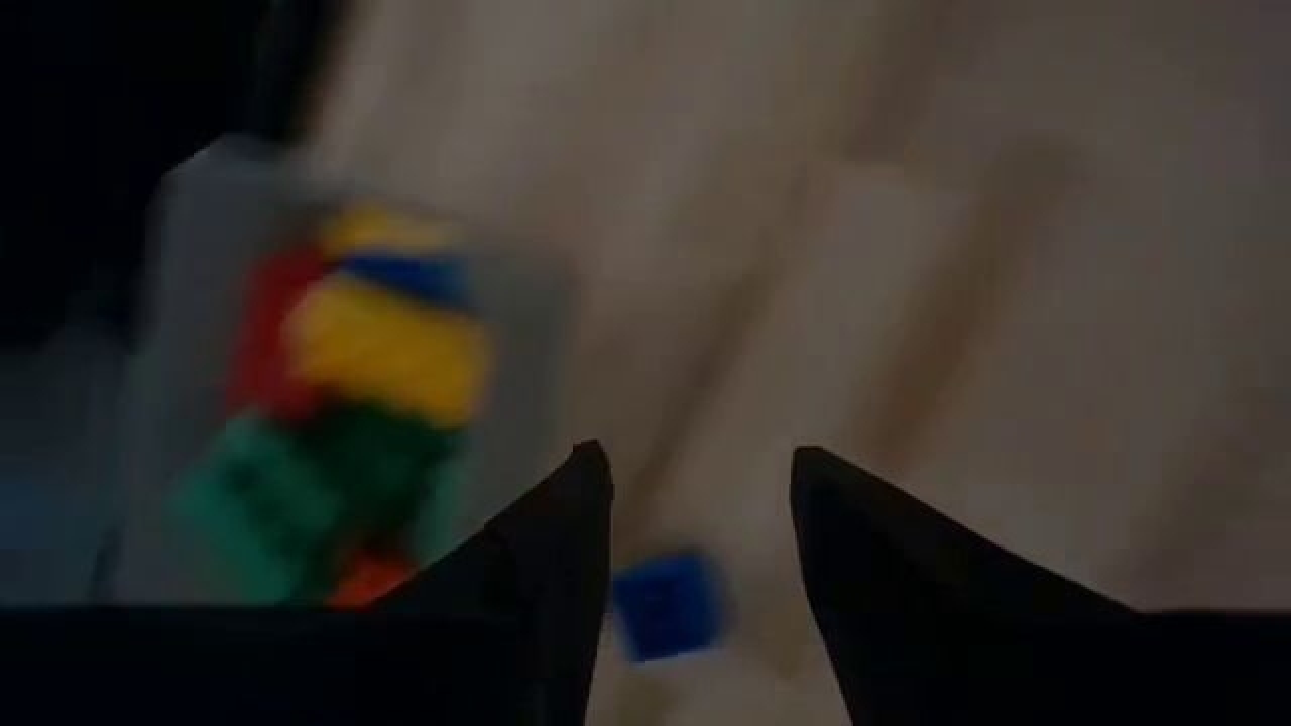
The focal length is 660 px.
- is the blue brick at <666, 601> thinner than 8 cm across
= yes
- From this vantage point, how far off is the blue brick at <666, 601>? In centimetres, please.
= 23.1
